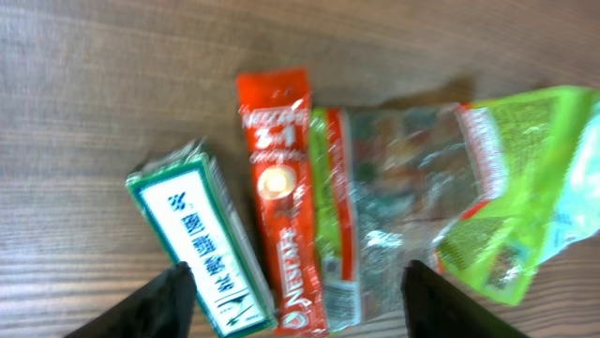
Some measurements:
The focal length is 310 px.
Horizontal direction for moving the teal packet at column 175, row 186 to the green snack bag at column 521, row 128? (left/right)
right
On the screen, to get to the green snack bag at column 521, row 128, which vertical direction does the teal packet need to take?
up
Would the fingertips move past the teal packet with the gripper advancing 7 centimetres? Write 1 for yes and 0 for no.
1
